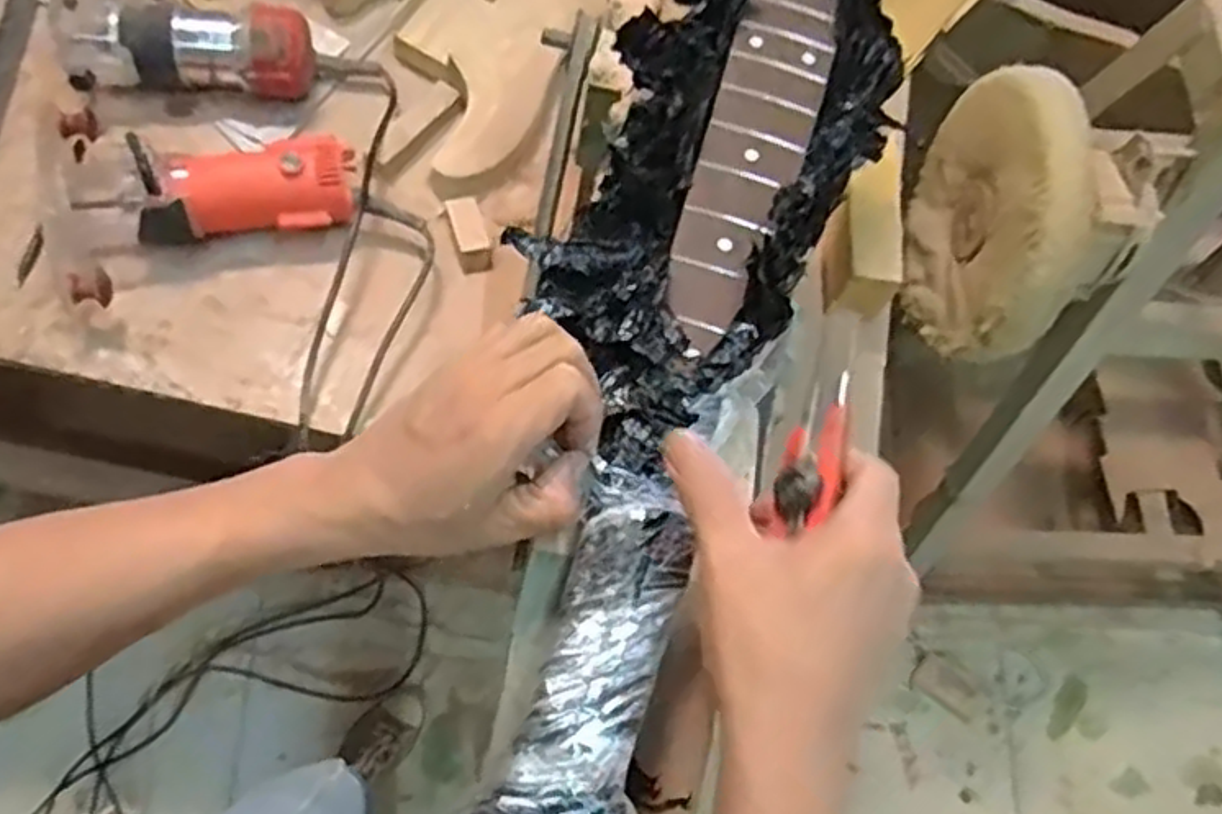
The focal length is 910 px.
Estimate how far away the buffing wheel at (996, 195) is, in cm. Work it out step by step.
Endpoints: (1046, 66), (958, 360)
True size ≈ 30.0 cm
Size in pixels = sqrt((1046 - 958)^2 + (360 - 66)^2) = 307 px
Distance from the camera = focal length * true size / size in pixels = 910 * 30.0 / 307 = 88.9 cm
